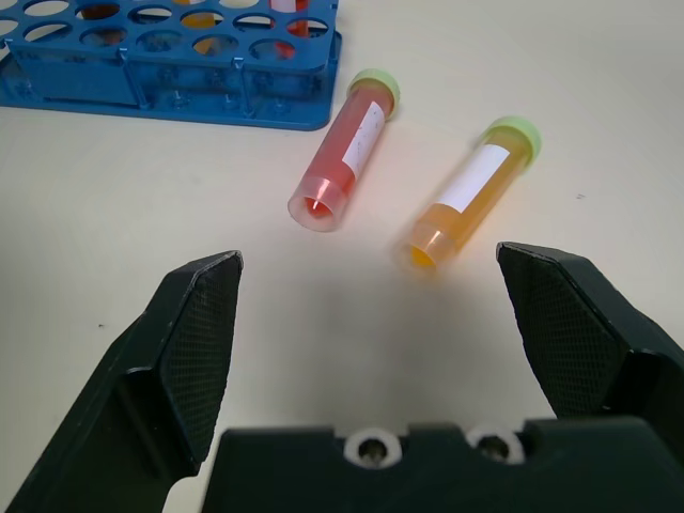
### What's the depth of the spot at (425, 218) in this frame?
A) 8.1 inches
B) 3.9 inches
A

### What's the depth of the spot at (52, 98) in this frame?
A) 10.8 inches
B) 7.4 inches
A

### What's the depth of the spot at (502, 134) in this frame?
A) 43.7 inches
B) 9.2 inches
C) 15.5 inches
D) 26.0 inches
B

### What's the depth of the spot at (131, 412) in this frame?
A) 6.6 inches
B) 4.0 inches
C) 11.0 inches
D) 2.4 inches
D

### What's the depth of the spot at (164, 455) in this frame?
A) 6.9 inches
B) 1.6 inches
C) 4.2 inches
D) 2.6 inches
D

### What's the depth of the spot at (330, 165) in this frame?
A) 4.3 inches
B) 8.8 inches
B

